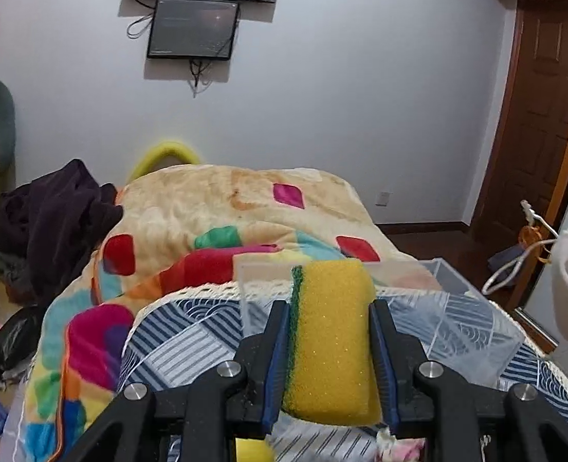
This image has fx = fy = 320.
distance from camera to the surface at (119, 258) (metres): 0.59
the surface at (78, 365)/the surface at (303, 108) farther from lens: surface at (303, 108)
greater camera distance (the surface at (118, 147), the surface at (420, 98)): surface at (420, 98)
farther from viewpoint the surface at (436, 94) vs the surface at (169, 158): surface at (436, 94)
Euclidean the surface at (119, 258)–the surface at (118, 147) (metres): 1.02
